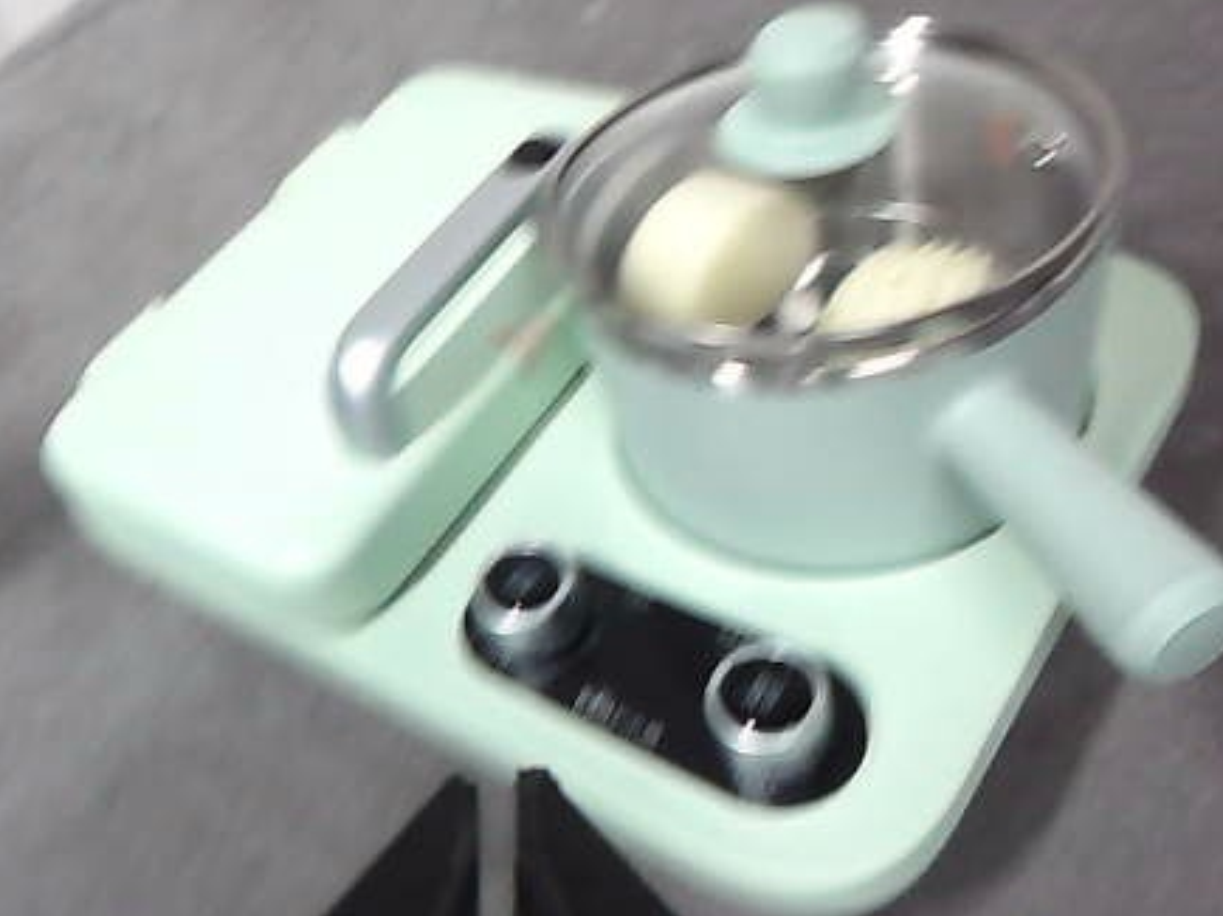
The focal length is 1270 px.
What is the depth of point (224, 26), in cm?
85.5
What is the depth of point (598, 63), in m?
0.705
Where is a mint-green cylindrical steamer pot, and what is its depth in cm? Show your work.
Location: (796, 443)
Edges: (618, 443), (1097, 313)
Size in pixels = sqrt((1097 - 618)^2 + (443 - 313)^2) = 496 px
Actual size: about 13.8 cm
Depth = focal length * actual size / size in pixels = 1270 * 13.8 / 496 = 35.3 cm
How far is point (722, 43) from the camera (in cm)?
68.4
